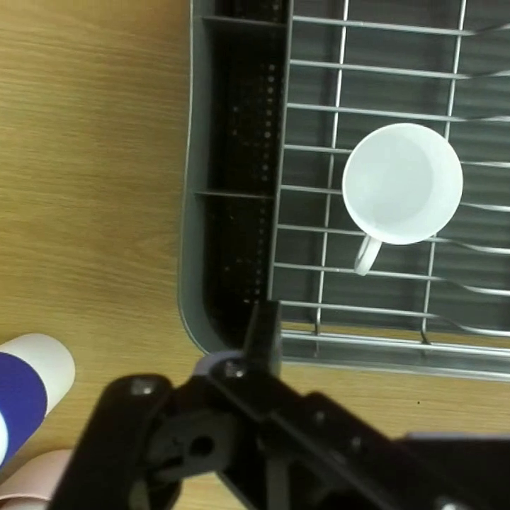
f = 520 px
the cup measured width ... 7.4 cm.
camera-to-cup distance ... 31.9 cm.
